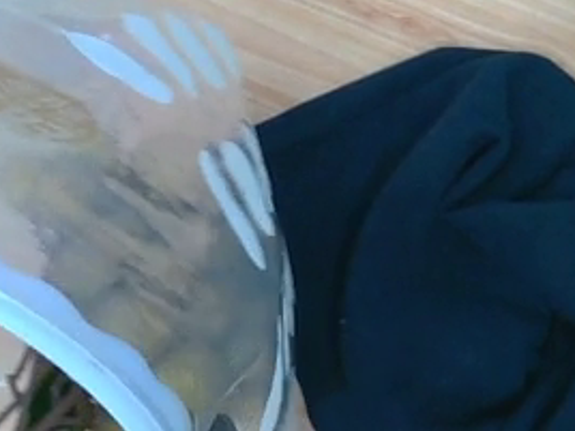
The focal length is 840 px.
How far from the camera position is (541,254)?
1.122ft

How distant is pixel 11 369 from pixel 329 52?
8.20 inches

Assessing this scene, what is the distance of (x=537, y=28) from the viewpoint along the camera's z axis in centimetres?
40.0

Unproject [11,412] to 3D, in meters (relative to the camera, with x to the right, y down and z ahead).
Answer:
(-0.128, 0.091, 0.373)

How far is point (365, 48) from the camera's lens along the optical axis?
40.0 cm

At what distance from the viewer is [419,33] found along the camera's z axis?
40.1 cm

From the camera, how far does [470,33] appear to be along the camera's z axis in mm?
400

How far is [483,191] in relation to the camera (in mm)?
354

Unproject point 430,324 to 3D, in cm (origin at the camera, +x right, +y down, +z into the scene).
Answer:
(5.8, 4.5, 34.0)

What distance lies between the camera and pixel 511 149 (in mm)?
354

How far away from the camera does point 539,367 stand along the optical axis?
348 mm

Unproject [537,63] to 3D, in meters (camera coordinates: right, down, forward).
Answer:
(0.102, -0.061, 0.360)

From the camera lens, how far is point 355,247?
345 millimetres
